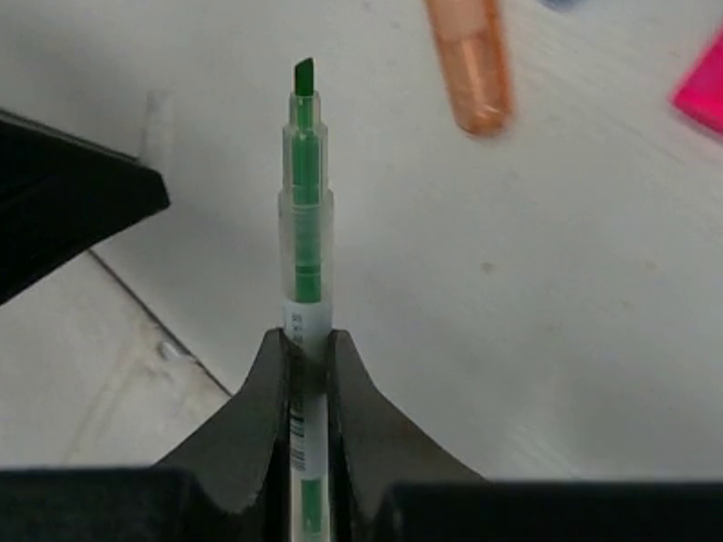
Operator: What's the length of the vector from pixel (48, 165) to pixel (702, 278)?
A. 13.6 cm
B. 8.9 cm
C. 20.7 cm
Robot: C. 20.7 cm
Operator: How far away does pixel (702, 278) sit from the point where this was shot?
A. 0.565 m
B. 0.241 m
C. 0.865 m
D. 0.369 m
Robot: B. 0.241 m
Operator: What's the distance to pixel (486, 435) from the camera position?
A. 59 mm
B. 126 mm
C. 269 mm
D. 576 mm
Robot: C. 269 mm
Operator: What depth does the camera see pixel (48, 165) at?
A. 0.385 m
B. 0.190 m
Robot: B. 0.190 m
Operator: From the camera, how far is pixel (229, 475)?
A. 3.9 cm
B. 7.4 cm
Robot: B. 7.4 cm
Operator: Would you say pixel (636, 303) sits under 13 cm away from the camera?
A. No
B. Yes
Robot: A. No
